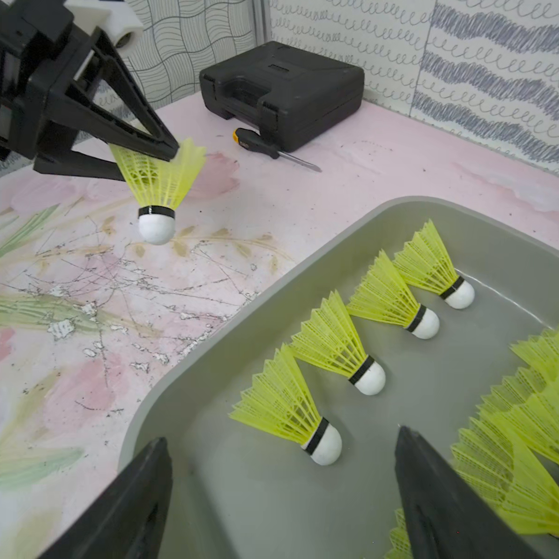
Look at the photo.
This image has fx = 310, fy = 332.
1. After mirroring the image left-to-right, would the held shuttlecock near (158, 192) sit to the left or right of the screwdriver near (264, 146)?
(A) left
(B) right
B
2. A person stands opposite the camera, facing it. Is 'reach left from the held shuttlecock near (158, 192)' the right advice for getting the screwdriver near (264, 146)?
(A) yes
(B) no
A
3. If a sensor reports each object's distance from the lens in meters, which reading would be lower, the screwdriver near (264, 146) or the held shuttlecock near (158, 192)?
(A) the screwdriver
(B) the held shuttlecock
B
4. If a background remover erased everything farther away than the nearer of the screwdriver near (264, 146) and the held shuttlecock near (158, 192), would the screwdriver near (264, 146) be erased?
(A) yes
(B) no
A
